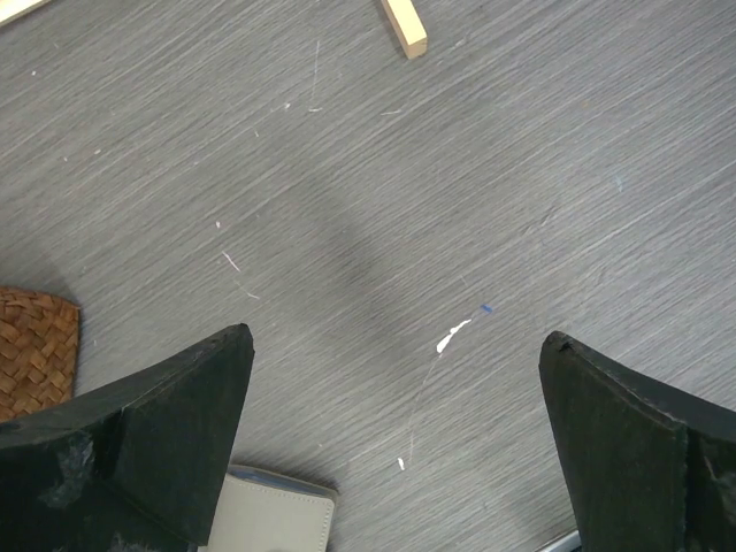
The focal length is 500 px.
Question: which of the surface at <359, 271> and the surface at <64, 492> does the camera see from farther away
Answer: The surface at <359, 271>.

Question: How far from the camera would you say the surface at <706, 473> is? Roughly is fine.
Answer: 65 mm.

Question: Would you say the surface at <544, 217> or the surface at <192, 377> is farther from the camera?
Answer: The surface at <544, 217>.

Question: What is the distance between the camera and the surface at <252, 276>? Roughly is fine.
Answer: 326 mm.

